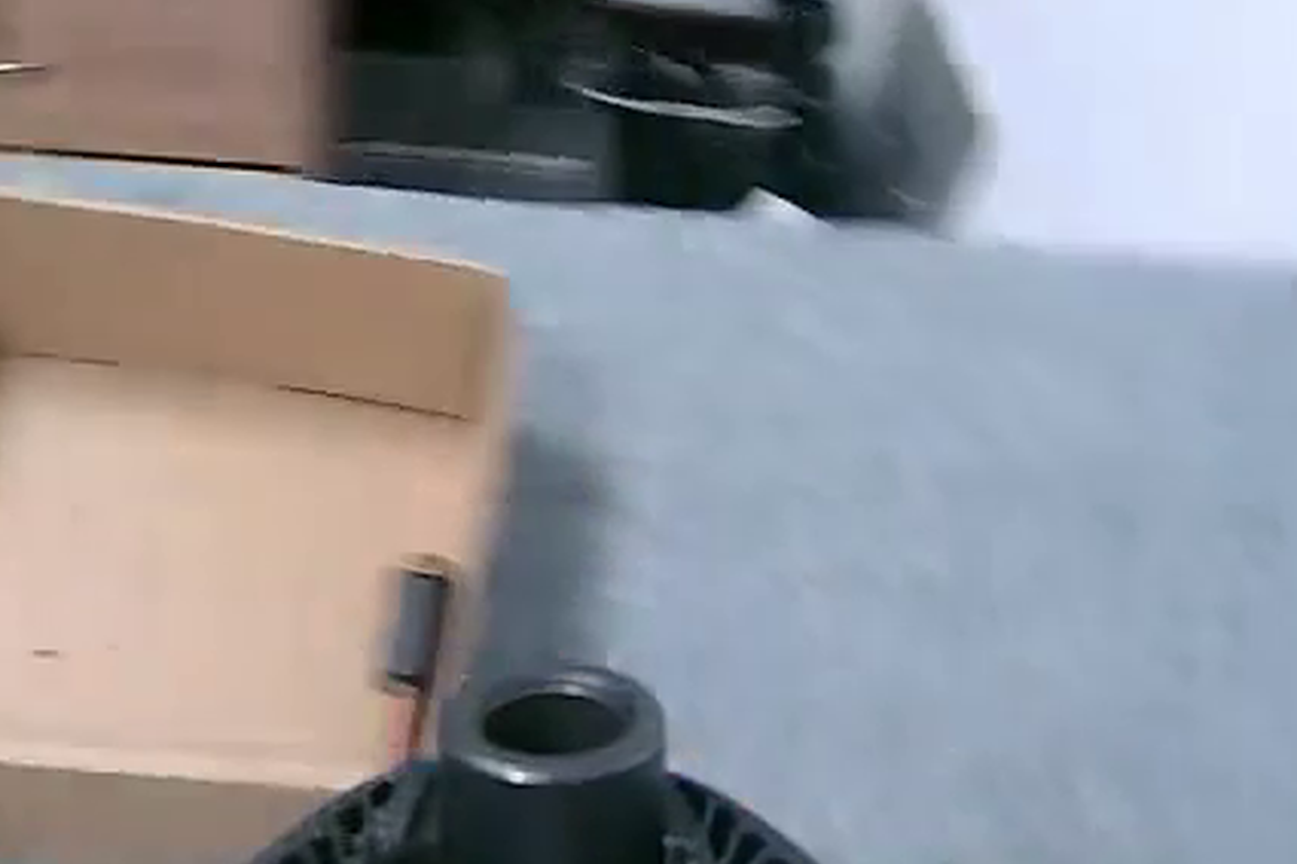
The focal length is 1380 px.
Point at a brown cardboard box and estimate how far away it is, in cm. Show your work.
Location: (62, 618)
Opposite edges: (49, 863), (122, 210)
Apparent size = √((122 − 49)² + (863 − 210)²) = 657 px
Physical size ≈ 19.6 cm
Distance from the camera = focal length × physical size / apparent size = 1380 × 19.6 / 657 = 41.2 cm
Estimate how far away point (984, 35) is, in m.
1.02
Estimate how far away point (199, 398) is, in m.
0.46
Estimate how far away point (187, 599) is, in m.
0.42
